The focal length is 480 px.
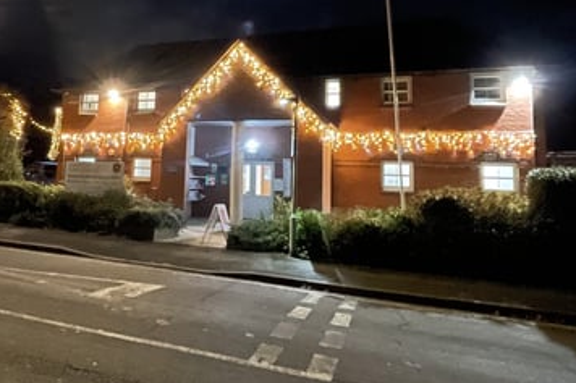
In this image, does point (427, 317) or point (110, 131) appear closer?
point (427, 317)

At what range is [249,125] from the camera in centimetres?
1787

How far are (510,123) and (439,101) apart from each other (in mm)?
2503

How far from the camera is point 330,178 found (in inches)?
748

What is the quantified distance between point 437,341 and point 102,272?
20.5 ft

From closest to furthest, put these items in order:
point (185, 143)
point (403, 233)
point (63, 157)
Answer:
1. point (403, 233)
2. point (185, 143)
3. point (63, 157)

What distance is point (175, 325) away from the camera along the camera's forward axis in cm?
655

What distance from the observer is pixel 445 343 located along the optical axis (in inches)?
272

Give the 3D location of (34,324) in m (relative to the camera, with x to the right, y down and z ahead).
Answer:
(-3.29, 1.71, 6.06)

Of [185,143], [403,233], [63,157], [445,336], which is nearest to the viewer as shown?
[445,336]

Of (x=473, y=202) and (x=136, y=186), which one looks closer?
(x=473, y=202)

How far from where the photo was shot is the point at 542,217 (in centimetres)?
1106

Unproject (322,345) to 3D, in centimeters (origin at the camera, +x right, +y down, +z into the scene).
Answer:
(39, 188, 638)

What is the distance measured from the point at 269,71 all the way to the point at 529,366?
1298 centimetres

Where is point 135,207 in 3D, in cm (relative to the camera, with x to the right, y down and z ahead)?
(-466, 47, 1411)

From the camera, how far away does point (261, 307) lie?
26.0 feet

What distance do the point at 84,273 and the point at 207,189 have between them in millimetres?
11191

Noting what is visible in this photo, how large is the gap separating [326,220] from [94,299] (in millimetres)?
6375

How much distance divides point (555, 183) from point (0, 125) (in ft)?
74.9

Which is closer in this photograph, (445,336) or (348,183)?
(445,336)

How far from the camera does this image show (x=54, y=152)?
77.1 feet

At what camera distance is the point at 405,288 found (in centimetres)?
971

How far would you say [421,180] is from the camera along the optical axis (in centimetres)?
1895
